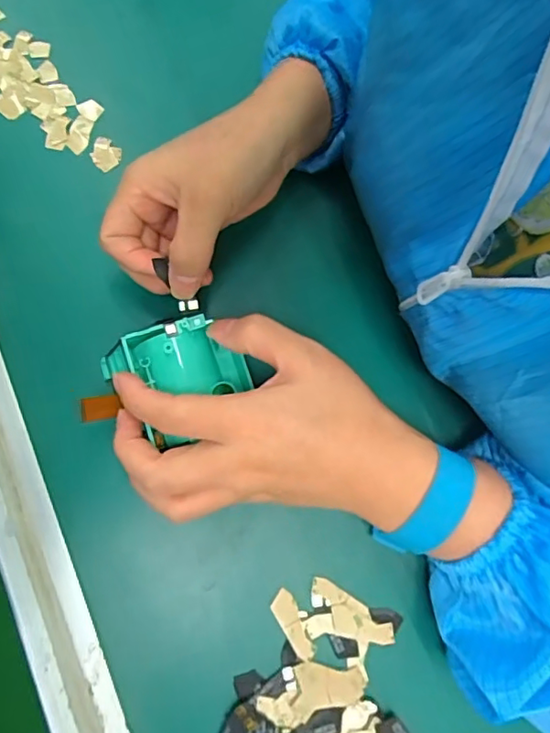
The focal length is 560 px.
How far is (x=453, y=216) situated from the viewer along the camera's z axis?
0.871ft

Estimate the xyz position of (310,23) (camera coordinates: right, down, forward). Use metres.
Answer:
(0.020, -0.203, 0.309)

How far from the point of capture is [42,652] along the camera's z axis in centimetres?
31.3

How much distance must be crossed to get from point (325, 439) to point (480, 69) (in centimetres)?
18.1

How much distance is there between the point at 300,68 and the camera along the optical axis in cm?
31.7

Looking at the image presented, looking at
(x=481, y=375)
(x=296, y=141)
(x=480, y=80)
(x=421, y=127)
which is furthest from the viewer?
(x=296, y=141)

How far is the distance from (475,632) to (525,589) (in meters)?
0.041

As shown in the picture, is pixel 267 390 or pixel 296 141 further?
pixel 296 141

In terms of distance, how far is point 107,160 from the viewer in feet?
1.169

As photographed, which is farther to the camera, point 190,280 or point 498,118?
point 190,280

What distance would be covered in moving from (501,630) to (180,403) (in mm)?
190

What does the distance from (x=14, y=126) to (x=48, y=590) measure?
0.963 ft

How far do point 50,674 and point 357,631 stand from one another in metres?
0.168

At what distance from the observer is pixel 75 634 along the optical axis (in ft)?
1.048

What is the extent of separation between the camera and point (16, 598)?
314 mm

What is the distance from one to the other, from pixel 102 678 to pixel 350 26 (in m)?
0.395

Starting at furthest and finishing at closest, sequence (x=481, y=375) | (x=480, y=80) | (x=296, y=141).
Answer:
(x=296, y=141)
(x=481, y=375)
(x=480, y=80)

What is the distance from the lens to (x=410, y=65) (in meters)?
0.254

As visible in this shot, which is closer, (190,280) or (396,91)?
(396,91)

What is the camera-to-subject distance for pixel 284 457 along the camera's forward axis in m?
0.287

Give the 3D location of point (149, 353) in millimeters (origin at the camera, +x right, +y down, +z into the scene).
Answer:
(-73, -10, 317)

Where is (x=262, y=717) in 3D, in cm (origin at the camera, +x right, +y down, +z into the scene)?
(-1.0, 18.1, 32.5)

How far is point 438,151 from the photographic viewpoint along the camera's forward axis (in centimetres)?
25.9
